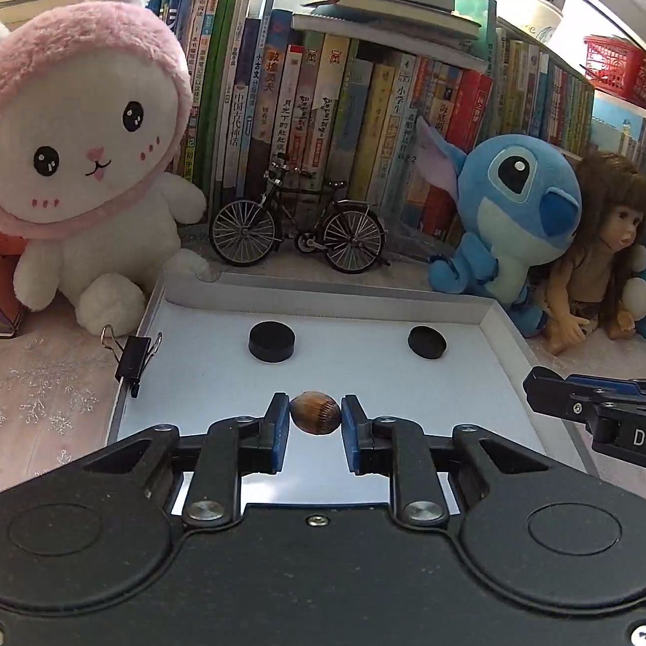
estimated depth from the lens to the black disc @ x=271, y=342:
26 centimeters
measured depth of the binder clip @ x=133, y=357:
20 centimeters
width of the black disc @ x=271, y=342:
3 centimeters
